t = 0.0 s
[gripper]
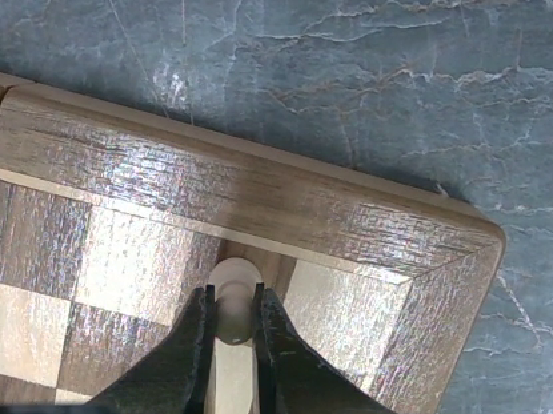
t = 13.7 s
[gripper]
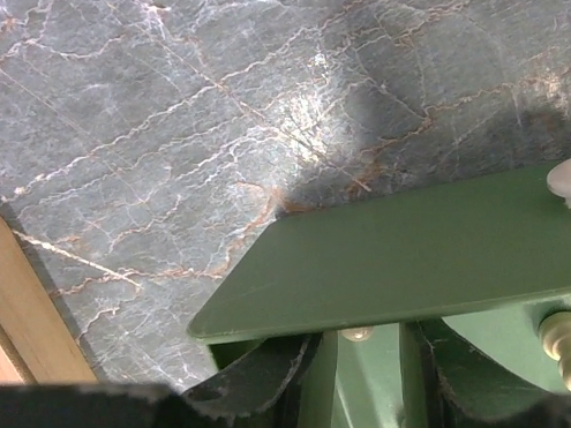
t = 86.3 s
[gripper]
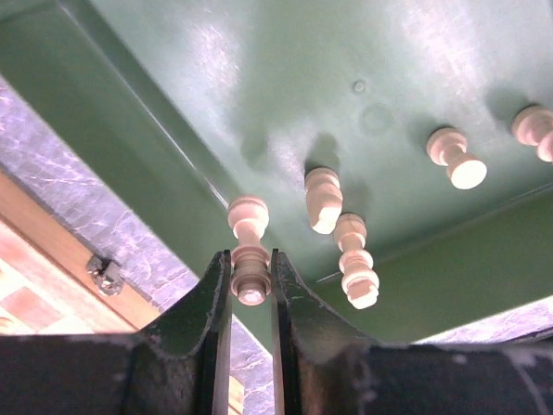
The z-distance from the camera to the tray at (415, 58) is 172mm.
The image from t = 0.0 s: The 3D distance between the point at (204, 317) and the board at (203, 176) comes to 50mm.
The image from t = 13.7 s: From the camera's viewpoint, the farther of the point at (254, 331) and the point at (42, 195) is the point at (42, 195).
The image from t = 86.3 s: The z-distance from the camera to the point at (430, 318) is 187mm.
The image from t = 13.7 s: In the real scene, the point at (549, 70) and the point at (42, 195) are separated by 164mm, point to point.
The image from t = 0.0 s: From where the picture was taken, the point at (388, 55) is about 173mm away.
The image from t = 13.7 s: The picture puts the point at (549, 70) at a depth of 128mm.
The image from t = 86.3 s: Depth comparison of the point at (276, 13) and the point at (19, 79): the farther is the point at (276, 13).
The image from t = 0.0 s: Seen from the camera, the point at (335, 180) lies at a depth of 159mm.
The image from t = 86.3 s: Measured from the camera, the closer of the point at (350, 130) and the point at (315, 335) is the point at (315, 335).
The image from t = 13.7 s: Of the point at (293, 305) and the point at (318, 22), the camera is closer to the point at (293, 305).
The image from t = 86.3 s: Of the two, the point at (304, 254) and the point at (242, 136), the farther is the point at (304, 254).
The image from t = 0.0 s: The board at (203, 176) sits 155mm from the camera.
